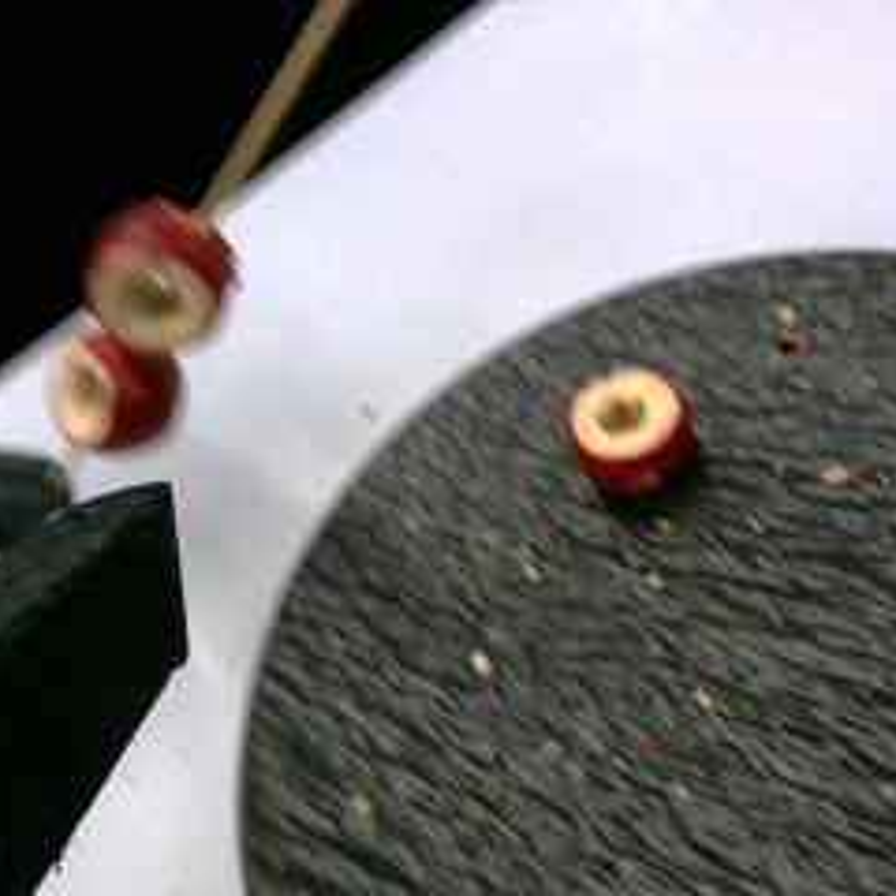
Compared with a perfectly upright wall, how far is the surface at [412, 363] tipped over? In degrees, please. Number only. 90
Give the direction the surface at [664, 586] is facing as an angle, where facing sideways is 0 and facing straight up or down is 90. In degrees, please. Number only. 89
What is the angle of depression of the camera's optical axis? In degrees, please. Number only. 39
